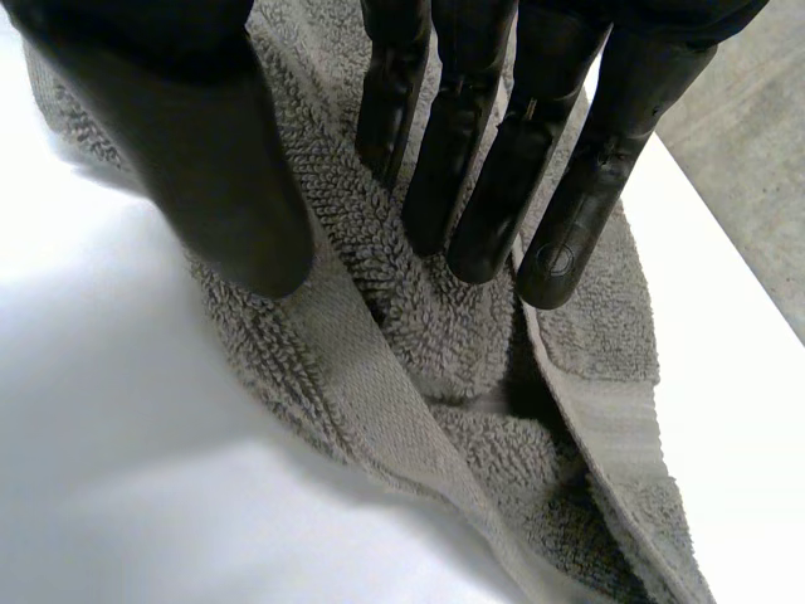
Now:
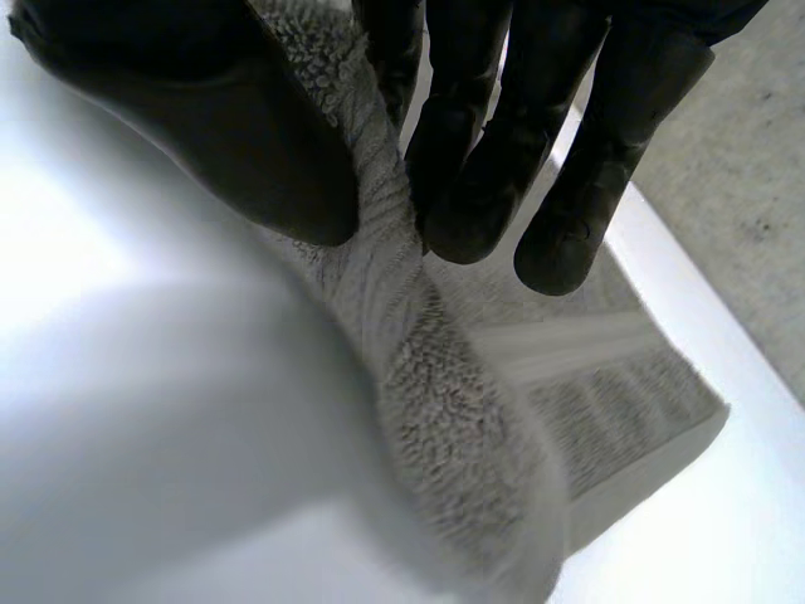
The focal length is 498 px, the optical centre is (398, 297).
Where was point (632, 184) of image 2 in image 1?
[697, 191]
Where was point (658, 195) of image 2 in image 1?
[725, 203]
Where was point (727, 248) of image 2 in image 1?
[800, 259]
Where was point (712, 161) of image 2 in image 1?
[787, 170]
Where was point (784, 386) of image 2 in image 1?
out of view
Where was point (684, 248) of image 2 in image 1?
[753, 257]
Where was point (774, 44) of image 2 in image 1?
out of view
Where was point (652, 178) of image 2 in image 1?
[719, 185]
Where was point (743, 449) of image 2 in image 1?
out of view
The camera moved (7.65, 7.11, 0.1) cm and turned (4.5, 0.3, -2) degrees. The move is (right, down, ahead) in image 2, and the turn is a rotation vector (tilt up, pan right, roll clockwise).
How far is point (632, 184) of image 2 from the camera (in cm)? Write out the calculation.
In image 1: (697, 191)
Lens distortion: small
Corrected for the turn = (697, 191) rotated by (-4.5, -0.3, 2) degrees = (693, 242)
Disparity in x = 693 − 632 = 61 px
Pixels from centre = 693 − 398 = 295 px
Depth = (focal length × move right − pixels from centre × move ahead) ÷ disparity = (498 × 7.65 − 295 × 0.1) ÷ 61 = (3809.7 − 29.5) ÷ 61 = 3780.2 ÷ 61 = 62.0 cm
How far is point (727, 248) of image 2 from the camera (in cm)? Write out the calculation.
In image 1: (800, 259)
Lens distortion: small
Corrected for the turn = (800, 259) rotated by (-4.5, -0.3, 2) degrees = (795, 312)
Disparity in x = 795 − 727 = 68 px
Pixels from centre = 795 − 398 = 397 px
Depth = (focal length × move right − pixels from centre × move ahead) ÷ disparity = (498 × 7.65 − 397 × 0.1) ÷ 68 = (3809.7 − 39.7) ÷ 68 = 3770 ÷ 68 = 55.4 cm
